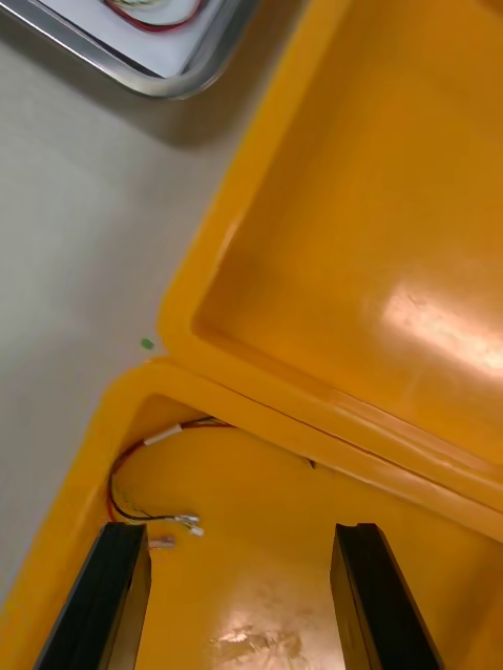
What is the distance between the camera and pixel <245, 264>? (Unit: millimetres)
259
What is the distance between the camera and pixel <410, 15>? (Unit: millimetres)
262
What is the distance between the camera and pixel <54, 465>? (Unit: millimetres)
253
What is the distance between the camera and pixel <337, 251>? (Unit: millimetres)
268
